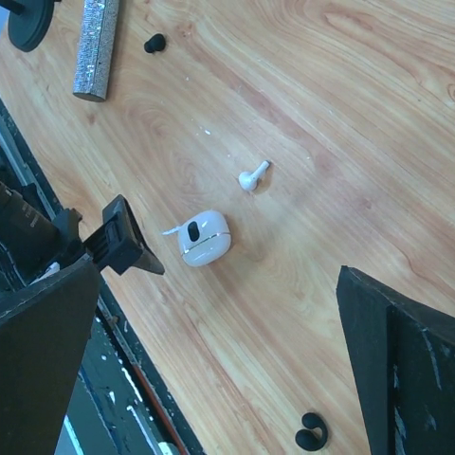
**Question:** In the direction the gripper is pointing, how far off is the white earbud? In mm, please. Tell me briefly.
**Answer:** 178 mm forward.

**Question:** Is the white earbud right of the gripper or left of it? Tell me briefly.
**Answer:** Confirmed: right.

